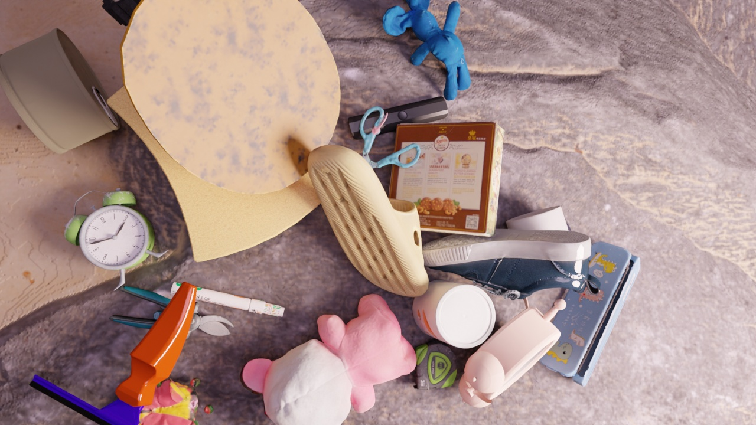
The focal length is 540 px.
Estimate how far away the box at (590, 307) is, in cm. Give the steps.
Edges: (617, 245), (557, 373)
Physical size across the view ≈ 21.0 cm
Size in the image = √((617 - 557)² + (373 - 245)²) = 141 px
Distance = focal length × physical size / size in the image = 540 × 21.0 / 141 = 80.4 cm
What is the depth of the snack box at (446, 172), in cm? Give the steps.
Edges: (390, 179), (500, 178)
Physical size across the view ≈ 14.9 cm
Size in the image = √((500 - 390)² + (179 - 178)²) = 110 px
Distance = focal length × physical size / size in the image = 540 × 14.9 / 110 = 73.1 cm
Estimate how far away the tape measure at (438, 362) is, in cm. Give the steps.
Edges: (435, 341), (435, 388)
Physical size across the view ≈ 6.6 cm
Size in the image = 388 - 341 = 47 px
Distance = focal length × physical size / size in the image = 540 × 6.6 / 47 = 75.8 cm
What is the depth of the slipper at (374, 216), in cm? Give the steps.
Edges: (338, 145), (409, 296)
Physical size across the view ≈ 21.0 cm
Size in the image = √((409 - 338)² + (296 - 145)²) = 167 px
Distance = focal length × physical size / size in the image = 540 × 21.0 / 167 = 67.9 cm
